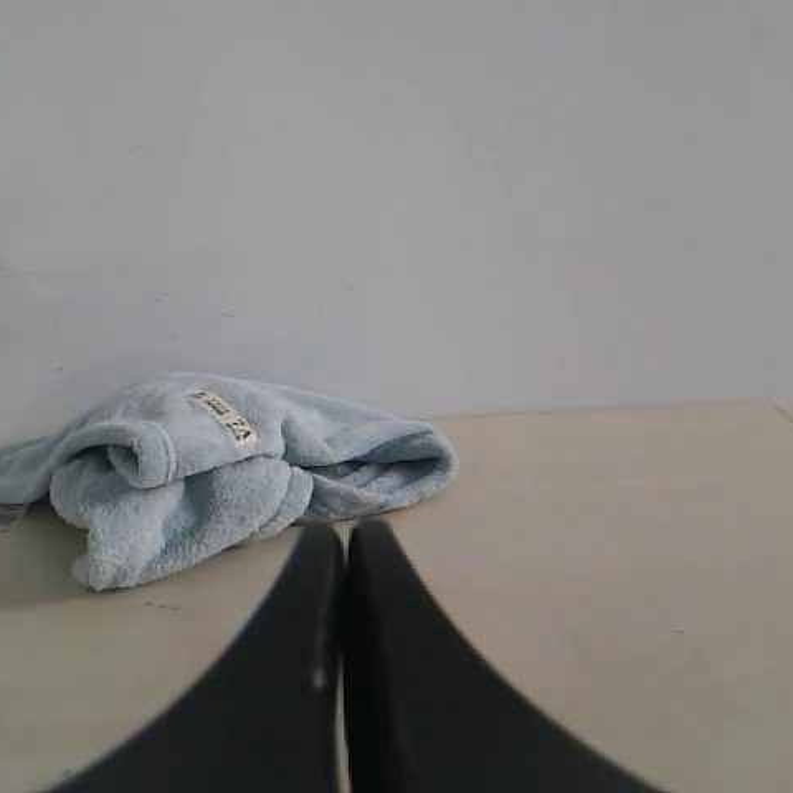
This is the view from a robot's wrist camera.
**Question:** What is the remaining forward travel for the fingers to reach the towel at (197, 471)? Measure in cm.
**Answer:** 32.8 centimeters

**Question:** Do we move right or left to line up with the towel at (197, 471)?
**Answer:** left

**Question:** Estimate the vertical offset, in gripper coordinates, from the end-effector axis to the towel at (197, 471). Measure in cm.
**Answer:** down by 15.7 centimeters

